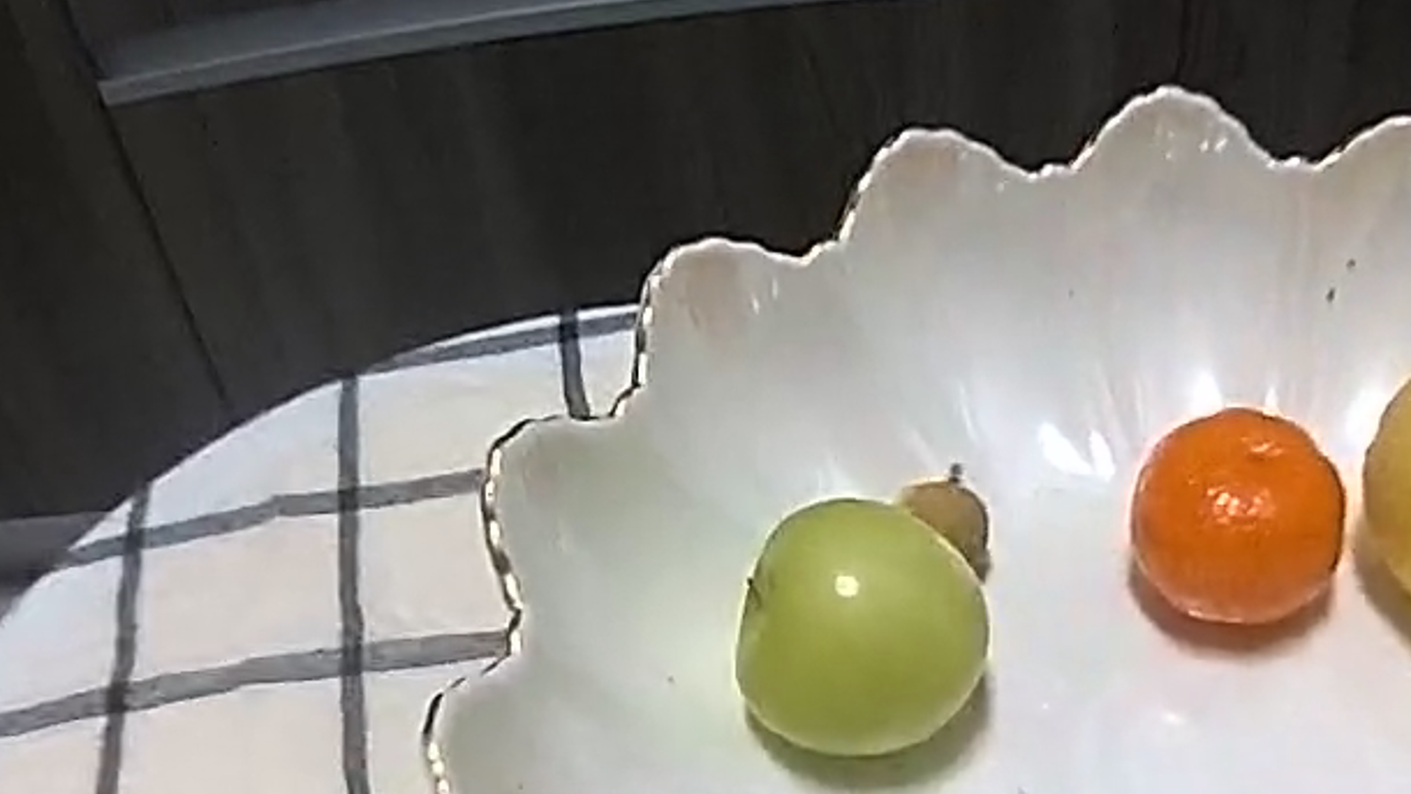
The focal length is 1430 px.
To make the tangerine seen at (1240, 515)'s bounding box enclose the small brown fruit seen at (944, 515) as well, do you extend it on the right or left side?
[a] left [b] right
[a] left
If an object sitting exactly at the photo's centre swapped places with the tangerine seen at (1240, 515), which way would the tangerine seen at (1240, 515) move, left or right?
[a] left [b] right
[a] left
